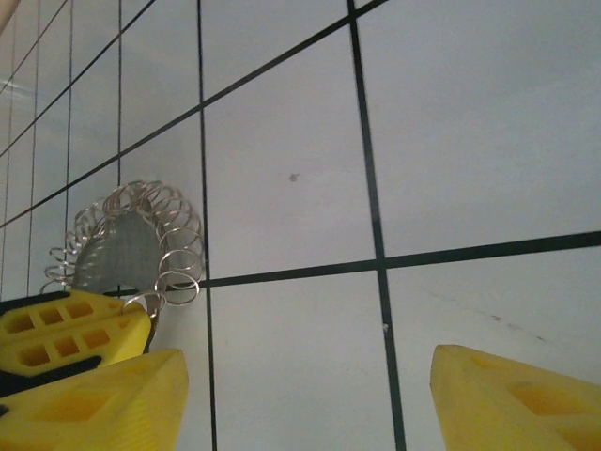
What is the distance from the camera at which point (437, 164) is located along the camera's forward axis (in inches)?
4.83

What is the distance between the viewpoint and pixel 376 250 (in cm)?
13.5

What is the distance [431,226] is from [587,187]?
0.139 feet

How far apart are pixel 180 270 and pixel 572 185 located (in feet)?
0.592

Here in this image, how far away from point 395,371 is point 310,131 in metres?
0.100

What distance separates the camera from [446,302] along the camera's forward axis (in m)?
0.117

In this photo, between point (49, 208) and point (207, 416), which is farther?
point (49, 208)

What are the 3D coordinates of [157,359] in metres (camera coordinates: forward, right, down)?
(0.081, -0.031, 0.029)

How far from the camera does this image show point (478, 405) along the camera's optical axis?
7.0 cm

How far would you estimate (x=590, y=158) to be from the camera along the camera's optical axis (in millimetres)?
97

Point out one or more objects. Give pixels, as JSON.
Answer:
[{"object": "keyring", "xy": [122, 242]}]

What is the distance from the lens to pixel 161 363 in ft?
0.264

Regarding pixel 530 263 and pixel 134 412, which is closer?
pixel 134 412

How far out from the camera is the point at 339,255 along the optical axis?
144 millimetres

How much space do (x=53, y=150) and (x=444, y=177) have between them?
38.4 centimetres

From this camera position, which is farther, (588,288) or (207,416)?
(207,416)

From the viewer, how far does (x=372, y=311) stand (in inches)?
5.26

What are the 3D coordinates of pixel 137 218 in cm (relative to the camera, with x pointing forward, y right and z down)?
(24.2, -10.6, -0.7)
